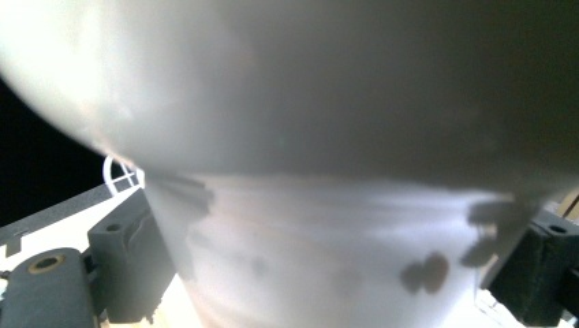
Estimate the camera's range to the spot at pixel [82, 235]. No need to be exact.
0.51m.
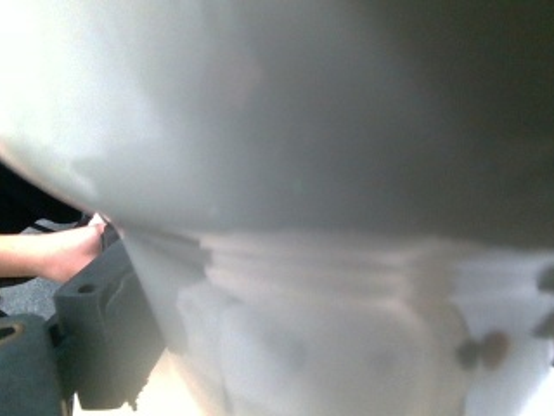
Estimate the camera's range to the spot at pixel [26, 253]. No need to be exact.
0.40m.
